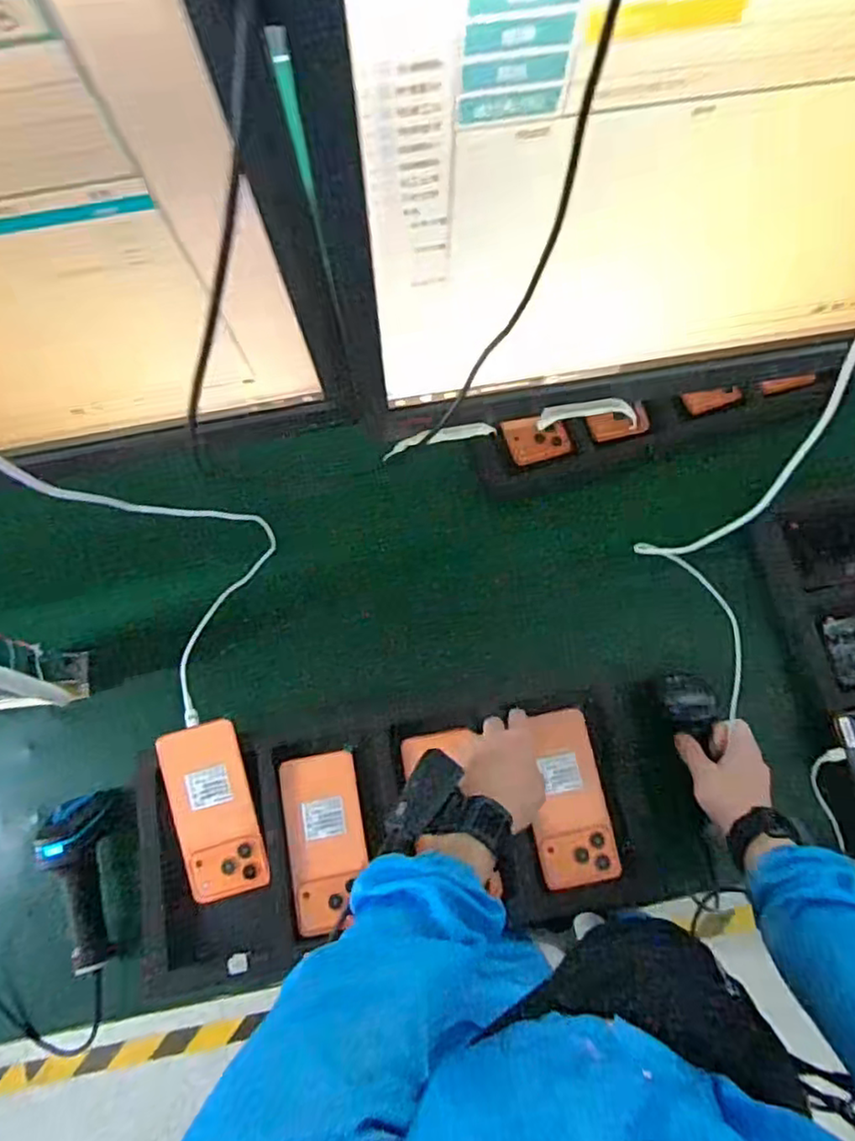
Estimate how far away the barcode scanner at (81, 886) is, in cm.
67.8
